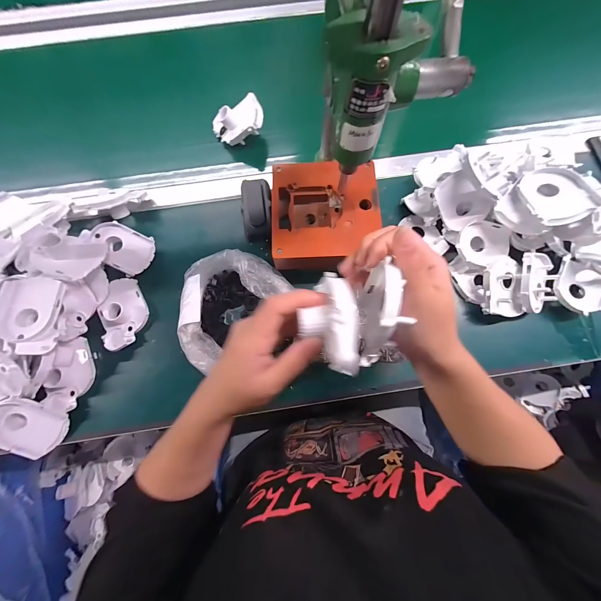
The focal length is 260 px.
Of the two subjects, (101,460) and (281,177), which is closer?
(281,177)

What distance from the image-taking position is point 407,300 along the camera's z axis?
0.188 meters

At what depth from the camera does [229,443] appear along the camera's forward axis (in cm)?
53.1

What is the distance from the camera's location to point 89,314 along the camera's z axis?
0.379 metres

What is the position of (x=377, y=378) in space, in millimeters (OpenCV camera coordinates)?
(111, 113, 375)

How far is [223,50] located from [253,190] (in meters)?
1.167

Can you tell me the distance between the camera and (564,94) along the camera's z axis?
1203 mm

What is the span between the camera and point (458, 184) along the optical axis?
1.192ft

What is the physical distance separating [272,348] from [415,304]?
0.111 metres

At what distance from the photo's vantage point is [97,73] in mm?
1007

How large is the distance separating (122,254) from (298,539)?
1.382 ft

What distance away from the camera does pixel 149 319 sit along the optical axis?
397 mm

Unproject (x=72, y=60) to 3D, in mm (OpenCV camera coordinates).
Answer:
(-814, -859, 931)

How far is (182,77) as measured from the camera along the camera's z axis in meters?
1.147

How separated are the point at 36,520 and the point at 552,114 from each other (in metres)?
2.332

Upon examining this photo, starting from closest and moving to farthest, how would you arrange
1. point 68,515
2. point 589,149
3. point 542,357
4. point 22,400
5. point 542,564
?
point 542,564, point 22,400, point 542,357, point 589,149, point 68,515

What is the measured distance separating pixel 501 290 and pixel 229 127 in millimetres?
506

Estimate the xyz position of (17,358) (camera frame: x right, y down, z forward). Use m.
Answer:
(-0.362, 0.074, 0.333)

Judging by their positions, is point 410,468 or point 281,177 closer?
point 410,468

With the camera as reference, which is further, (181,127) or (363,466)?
(181,127)

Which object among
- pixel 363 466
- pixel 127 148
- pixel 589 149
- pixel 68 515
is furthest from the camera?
pixel 127 148

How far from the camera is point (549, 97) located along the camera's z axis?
1.249m

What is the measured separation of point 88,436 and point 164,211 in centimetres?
36.7
